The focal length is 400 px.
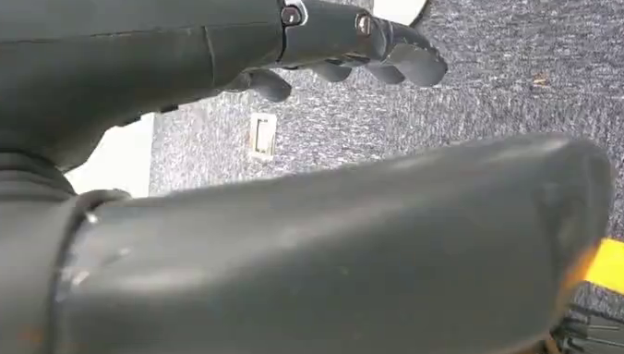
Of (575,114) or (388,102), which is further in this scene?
(388,102)

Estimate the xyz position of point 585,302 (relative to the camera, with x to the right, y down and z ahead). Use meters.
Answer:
(0.263, 0.121, 0.365)

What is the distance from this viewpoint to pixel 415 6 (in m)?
0.473

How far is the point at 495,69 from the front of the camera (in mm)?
413

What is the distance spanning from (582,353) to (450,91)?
294 millimetres

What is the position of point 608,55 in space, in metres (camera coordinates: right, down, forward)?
(0.270, -0.110, 0.346)

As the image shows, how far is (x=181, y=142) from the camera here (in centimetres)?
83.9

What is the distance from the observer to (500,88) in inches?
16.09

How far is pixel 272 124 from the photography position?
0.650m

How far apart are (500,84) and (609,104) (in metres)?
0.100

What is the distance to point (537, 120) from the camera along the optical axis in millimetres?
384

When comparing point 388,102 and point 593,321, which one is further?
point 388,102

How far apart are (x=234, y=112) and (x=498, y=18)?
0.461 m

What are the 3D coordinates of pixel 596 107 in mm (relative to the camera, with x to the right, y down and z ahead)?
(263, -64, 352)

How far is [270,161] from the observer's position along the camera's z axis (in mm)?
649

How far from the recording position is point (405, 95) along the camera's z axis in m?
0.486

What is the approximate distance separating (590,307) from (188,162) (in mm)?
701

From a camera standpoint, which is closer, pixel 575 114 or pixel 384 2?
pixel 575 114

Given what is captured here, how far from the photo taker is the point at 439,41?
458 millimetres

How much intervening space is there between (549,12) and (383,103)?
20.3 cm

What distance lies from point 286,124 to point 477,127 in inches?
11.85
